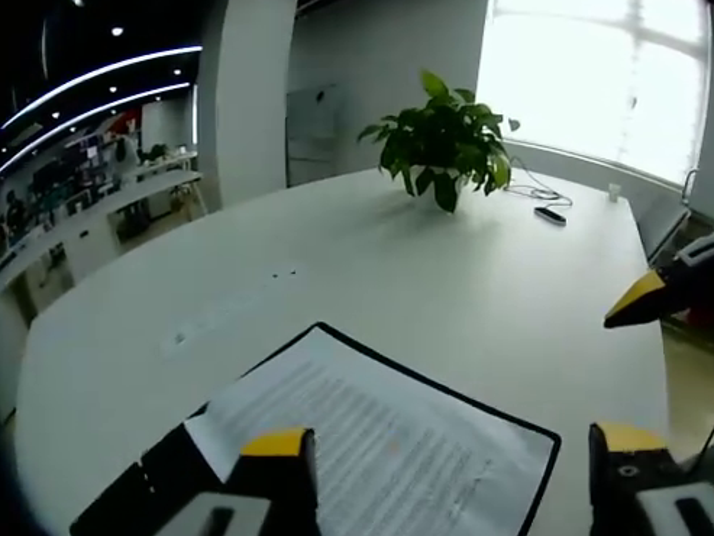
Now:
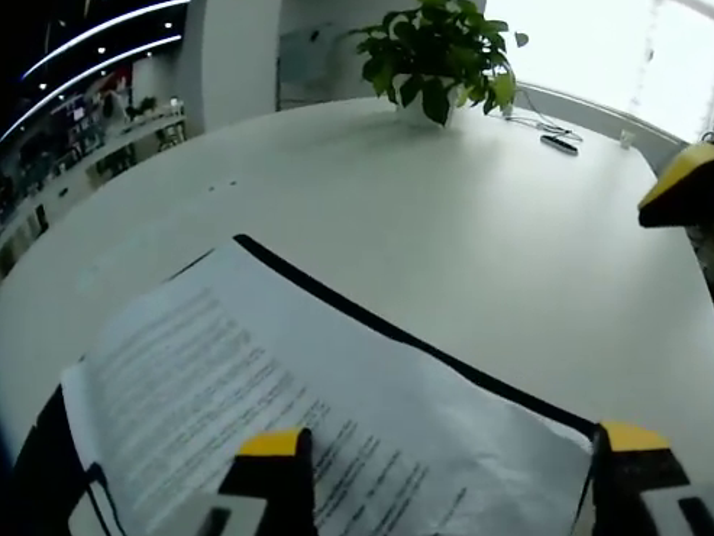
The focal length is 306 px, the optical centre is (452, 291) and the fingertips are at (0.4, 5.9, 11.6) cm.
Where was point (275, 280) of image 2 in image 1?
[355, 354]
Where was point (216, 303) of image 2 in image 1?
[323, 368]
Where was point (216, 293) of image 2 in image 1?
[319, 364]
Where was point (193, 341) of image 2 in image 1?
[315, 393]
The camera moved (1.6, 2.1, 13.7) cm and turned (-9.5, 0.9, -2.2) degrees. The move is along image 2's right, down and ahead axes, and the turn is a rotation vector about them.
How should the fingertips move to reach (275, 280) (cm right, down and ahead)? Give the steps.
Same point in image 1: (355, 354)
Lens distortion: too large to triangulate
Depth by eye ≈ 18.6 cm
Right of the camera ≈ -12.2 cm
Down from the camera ≈ -0.8 cm
Offset = (right, down, depth) - fingertips = (-12.2, -0.8, 18.6) - (0.4, 5.9, 11.6) = (-12.6, -6.7, 7.0) cm
Between the fingers? no
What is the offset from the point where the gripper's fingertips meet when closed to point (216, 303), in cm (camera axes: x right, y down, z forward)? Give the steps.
Same point in image 1: (323, 368)
Lens distortion: too large to triangulate
Depth by eye ≈ 15.9 cm
Right of the camera ≈ -15.7 cm
Down from the camera ≈ 0.8 cm
Offset = (right, down, depth) - fingertips = (-15.7, 0.8, 15.9) - (0.4, 5.9, 11.6) = (-16.1, -5.1, 4.3) cm
Between the fingers? no
